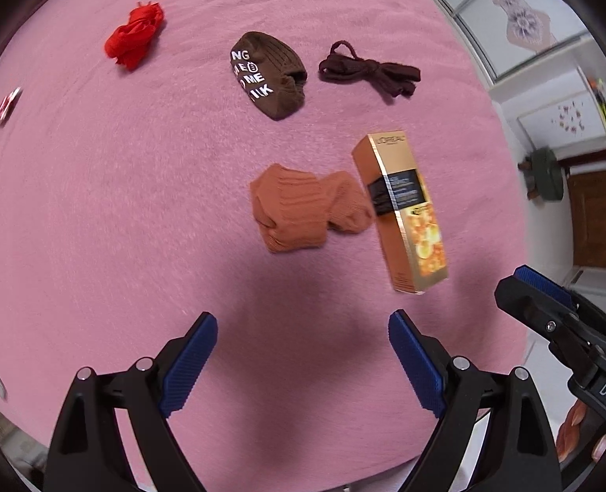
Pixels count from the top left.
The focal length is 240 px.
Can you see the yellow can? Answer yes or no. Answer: no
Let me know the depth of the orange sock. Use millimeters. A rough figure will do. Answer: 150 mm
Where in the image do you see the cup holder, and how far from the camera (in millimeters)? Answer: This photo doesn't show any cup holder.
